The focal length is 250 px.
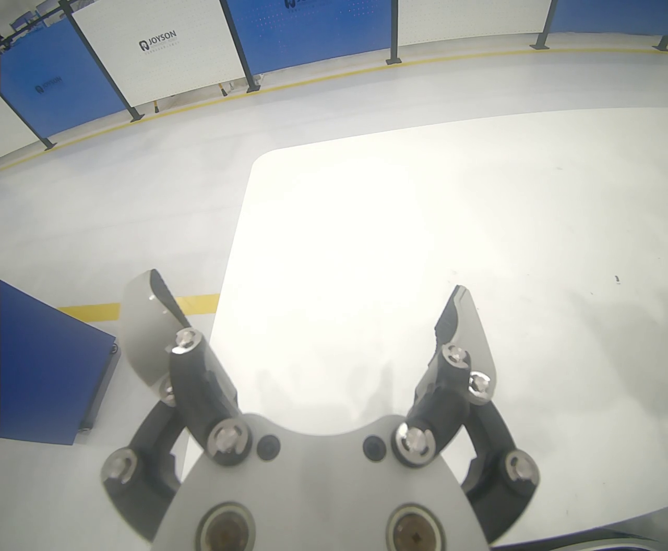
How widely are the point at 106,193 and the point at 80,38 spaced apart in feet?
6.739

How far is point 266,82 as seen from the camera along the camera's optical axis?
287.8 centimetres

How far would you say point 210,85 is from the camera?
292.6 centimetres

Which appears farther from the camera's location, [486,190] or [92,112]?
[92,112]

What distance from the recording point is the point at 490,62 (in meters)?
2.182

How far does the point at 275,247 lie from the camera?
375 mm

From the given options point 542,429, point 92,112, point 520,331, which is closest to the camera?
point 542,429

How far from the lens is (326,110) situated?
84.44 inches

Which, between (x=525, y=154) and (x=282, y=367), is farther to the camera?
(x=525, y=154)

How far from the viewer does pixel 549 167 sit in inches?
14.89

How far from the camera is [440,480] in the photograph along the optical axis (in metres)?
0.055

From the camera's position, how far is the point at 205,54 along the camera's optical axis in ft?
8.454

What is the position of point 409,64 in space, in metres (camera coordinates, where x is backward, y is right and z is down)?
(-2.406, 0.852, -2.120)

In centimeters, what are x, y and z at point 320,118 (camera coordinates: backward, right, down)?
(-208.3, -3.7, -132.4)

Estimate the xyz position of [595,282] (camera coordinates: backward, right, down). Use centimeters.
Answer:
(-26.4, 30.8, 0.8)

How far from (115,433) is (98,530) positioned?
315 mm

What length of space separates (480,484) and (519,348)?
23.2 cm

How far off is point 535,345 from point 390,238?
20.2cm

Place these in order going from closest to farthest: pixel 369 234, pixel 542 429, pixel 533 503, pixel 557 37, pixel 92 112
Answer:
pixel 533 503 → pixel 542 429 → pixel 369 234 → pixel 557 37 → pixel 92 112

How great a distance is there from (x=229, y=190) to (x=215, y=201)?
126mm

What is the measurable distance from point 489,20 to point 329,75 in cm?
160.3

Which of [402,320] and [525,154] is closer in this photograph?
[402,320]

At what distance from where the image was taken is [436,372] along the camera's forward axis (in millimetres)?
83
